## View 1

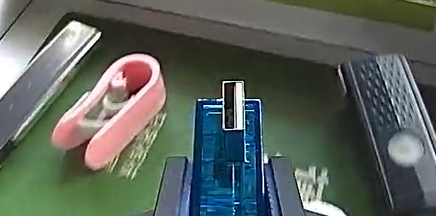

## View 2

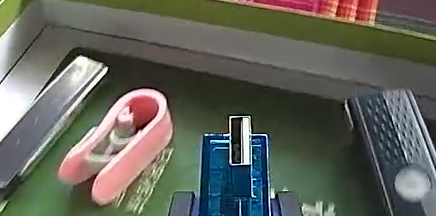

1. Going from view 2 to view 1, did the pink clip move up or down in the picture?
up
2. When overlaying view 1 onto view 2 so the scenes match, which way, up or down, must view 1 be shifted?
down
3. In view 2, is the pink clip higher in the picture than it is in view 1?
no
